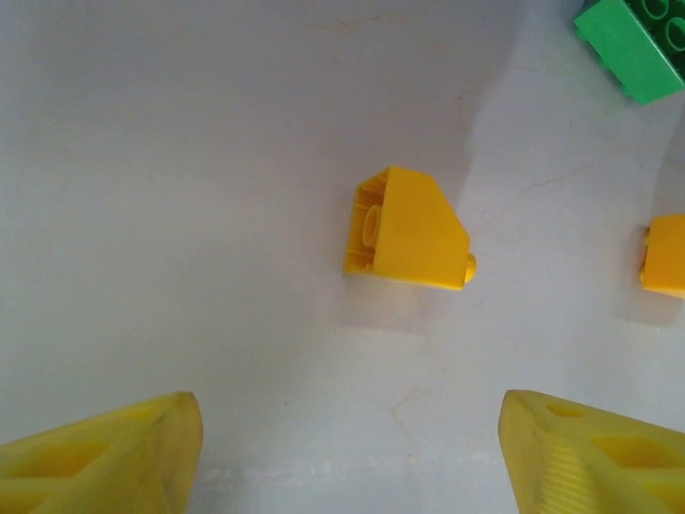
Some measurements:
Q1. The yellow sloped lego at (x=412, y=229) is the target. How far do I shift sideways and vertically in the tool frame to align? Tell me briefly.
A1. You'd move 1.8 cm to the right and 2.7 cm up.

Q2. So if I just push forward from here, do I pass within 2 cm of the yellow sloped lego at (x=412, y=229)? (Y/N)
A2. N

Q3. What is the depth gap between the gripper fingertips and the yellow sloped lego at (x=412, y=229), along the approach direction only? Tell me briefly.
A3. Something like 4.2 cm.

